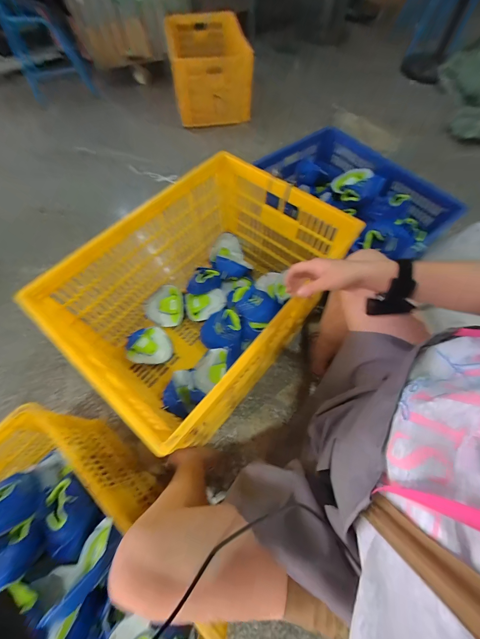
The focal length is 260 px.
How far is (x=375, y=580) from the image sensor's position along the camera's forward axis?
0.163 m

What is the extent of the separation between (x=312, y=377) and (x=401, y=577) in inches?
28.70

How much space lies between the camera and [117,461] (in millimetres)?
673

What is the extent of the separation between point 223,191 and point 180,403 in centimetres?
67.1

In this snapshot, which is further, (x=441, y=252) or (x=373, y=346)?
(x=441, y=252)

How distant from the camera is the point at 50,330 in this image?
1.680 feet

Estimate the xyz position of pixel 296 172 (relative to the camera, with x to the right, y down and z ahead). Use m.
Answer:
(0.236, -0.614, 1.062)

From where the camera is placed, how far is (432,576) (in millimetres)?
142

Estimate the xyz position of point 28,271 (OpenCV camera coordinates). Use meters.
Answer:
(-0.894, -0.202, 1.078)

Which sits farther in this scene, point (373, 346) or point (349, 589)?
point (373, 346)

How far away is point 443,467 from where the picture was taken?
17.5cm

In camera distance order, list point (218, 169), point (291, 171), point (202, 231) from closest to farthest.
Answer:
point (218, 169)
point (202, 231)
point (291, 171)

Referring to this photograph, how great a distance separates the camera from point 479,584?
0.128 m

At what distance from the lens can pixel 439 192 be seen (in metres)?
0.845

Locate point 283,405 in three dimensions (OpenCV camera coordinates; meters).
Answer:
(0.142, 0.280, 0.829)

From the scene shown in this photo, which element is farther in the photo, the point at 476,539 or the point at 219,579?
the point at 219,579

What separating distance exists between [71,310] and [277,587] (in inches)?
27.56

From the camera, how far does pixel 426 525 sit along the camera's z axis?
15.9cm

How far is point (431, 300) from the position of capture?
38.1cm

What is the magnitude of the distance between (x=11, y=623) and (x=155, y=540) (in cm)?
15.0

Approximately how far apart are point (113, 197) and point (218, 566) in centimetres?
146.5

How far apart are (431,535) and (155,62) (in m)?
2.826

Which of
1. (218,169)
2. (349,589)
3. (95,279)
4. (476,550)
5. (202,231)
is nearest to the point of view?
(476,550)
